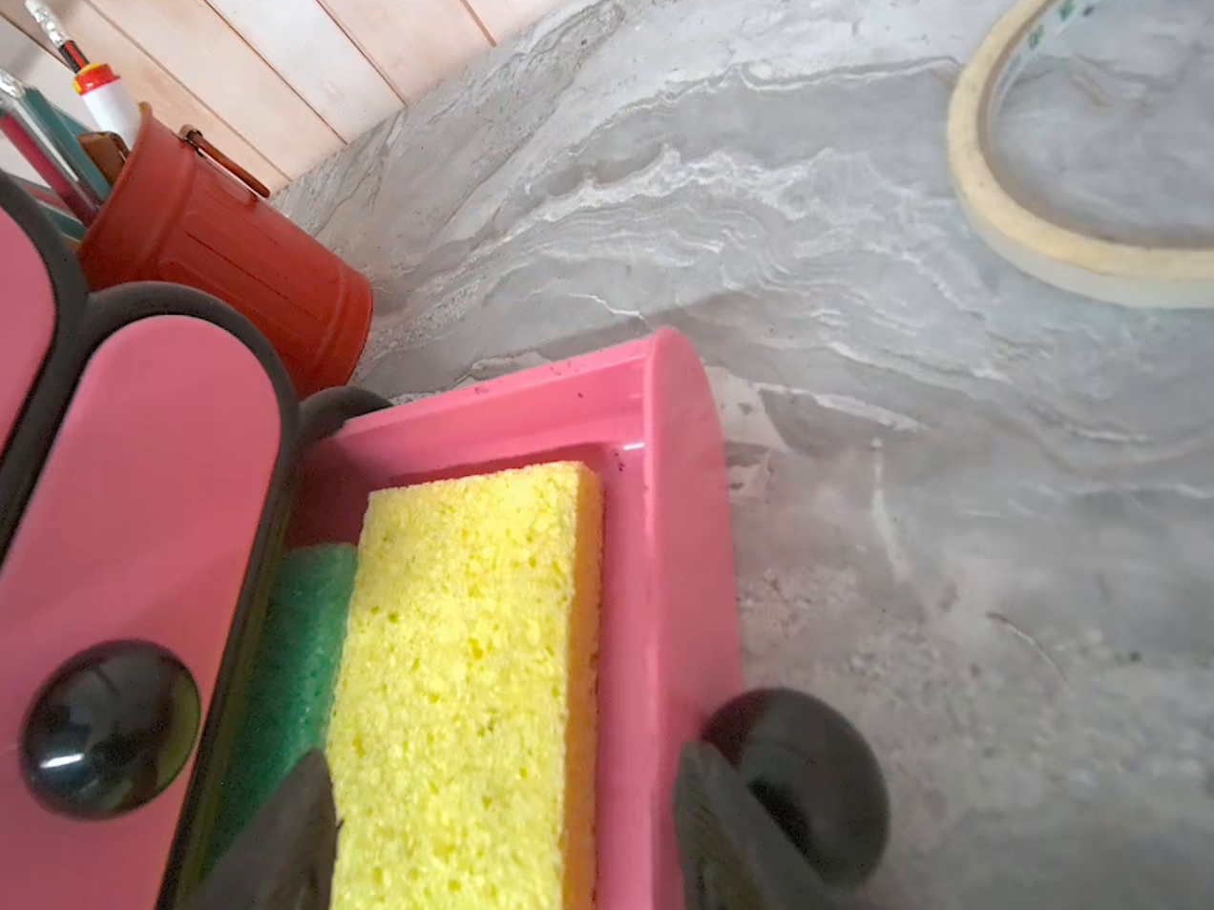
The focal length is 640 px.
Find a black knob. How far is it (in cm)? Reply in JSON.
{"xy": [114, 717], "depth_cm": 12.2}
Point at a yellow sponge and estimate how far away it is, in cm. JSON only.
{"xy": [464, 701], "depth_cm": 16.0}
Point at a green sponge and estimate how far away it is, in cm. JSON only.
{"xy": [311, 593], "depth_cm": 19.5}
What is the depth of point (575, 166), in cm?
25.9
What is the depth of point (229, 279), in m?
0.261
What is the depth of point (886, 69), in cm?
18.4
